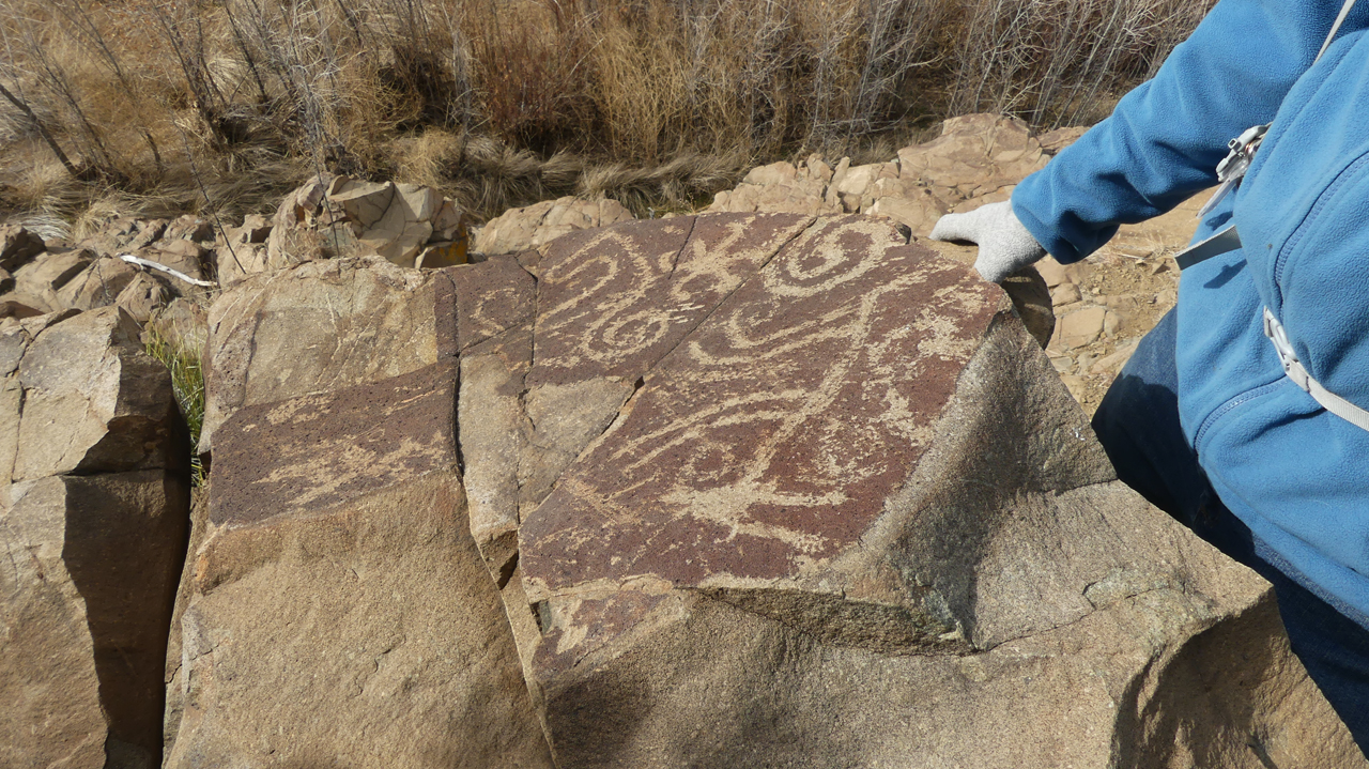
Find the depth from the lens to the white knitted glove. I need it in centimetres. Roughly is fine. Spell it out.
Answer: One hundred forty-seven centimetres.
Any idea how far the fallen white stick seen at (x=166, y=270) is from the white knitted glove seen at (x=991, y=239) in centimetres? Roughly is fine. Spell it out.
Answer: Two hundred six centimetres.
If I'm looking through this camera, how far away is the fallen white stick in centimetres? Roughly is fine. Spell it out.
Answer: Two hundred seventy-two centimetres.
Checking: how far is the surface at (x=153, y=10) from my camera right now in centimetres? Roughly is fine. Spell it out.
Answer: Three hundred twenty-four centimetres.
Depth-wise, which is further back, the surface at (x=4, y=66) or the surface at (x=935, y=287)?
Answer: The surface at (x=4, y=66).
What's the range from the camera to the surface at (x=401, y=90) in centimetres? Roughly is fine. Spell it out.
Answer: Three hundred thirty-nine centimetres.
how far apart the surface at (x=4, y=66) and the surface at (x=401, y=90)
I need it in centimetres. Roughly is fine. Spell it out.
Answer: One hundred eleven centimetres.
